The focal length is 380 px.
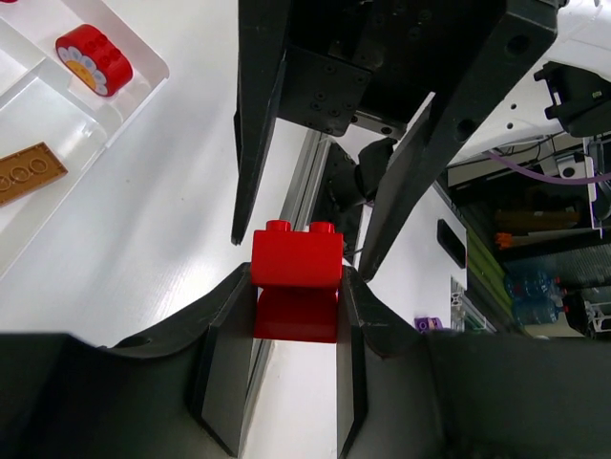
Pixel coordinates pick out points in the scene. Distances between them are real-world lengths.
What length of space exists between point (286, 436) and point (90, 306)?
27.4 cm

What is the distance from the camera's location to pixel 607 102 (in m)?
0.371

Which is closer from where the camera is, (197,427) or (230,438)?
(197,427)

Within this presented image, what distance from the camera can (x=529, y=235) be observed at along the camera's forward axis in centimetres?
411.1

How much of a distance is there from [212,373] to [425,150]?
0.387ft

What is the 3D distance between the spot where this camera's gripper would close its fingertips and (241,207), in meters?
0.038

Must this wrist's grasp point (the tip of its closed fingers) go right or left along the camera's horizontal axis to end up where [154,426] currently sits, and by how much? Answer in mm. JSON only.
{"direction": "left", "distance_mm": 17}

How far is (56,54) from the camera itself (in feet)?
1.196

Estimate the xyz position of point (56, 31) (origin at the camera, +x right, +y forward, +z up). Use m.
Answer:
(-0.248, 0.370, 0.201)

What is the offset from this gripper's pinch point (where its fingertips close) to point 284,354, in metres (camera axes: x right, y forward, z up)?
(-0.020, 0.330, -0.138)

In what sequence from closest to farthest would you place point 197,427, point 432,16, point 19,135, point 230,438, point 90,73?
point 197,427 → point 230,438 → point 432,16 → point 19,135 → point 90,73

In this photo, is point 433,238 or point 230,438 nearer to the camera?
point 230,438

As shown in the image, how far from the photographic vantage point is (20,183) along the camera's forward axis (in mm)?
309

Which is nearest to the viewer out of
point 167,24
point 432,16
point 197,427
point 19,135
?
point 197,427

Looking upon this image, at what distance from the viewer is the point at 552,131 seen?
1.367 feet

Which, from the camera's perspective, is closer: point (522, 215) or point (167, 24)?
point (167, 24)

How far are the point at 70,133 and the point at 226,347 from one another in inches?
13.99

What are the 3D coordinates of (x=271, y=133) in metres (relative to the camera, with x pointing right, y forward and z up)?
(-0.015, 0.171, 0.045)

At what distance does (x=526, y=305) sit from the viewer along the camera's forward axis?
4129 mm

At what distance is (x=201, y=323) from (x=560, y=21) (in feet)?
1.010

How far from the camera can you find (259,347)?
0.467 m

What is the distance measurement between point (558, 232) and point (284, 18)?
15.398 ft

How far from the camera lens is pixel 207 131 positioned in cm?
48.5

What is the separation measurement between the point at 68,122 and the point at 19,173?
0.240 feet

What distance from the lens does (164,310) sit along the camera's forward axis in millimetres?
384

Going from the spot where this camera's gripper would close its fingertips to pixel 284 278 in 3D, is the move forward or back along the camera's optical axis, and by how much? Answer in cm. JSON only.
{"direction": "back", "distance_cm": 2.0}

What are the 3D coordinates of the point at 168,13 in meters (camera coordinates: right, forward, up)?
(-0.179, 0.484, 0.286)
